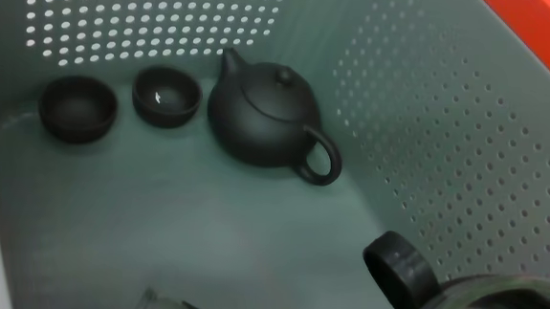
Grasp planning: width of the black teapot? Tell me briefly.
Somewhere near 0.084 meters.
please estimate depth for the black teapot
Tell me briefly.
It's roughly 0.384 meters from the lens.
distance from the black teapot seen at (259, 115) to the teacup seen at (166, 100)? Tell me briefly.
I get 0.067 meters.
